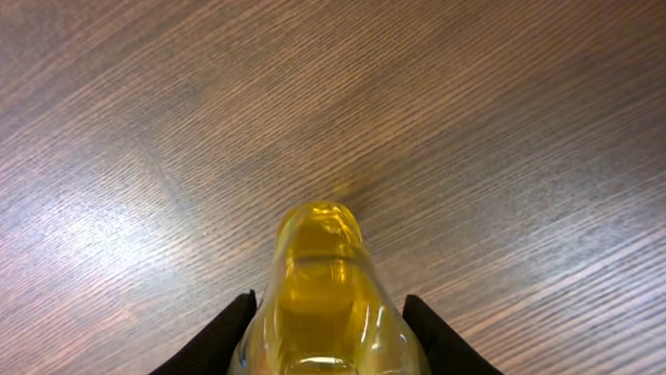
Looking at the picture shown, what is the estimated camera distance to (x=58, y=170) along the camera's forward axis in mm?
221

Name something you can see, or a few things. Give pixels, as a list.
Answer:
- bottle (325, 282)

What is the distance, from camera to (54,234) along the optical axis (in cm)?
22.8

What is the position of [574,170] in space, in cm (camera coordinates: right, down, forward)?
(14.8, -1.1, 20.8)

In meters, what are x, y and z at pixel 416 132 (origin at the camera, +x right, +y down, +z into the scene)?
(0.051, -0.034, 0.208)

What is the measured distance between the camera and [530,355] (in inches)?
8.95

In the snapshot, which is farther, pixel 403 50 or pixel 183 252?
pixel 183 252

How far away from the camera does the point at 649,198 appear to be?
0.684ft

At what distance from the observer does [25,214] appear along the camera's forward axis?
0.227 m

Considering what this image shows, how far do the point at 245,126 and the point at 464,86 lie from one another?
0.135 metres

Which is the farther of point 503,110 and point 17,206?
point 17,206

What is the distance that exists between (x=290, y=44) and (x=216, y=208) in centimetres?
11.3

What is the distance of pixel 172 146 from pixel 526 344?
0.267 metres

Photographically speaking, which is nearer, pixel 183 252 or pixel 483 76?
pixel 483 76

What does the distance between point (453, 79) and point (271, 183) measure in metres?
0.128

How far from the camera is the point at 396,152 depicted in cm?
21.0

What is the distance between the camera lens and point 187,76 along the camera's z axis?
0.209 meters

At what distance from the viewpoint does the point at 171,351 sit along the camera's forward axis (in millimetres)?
238
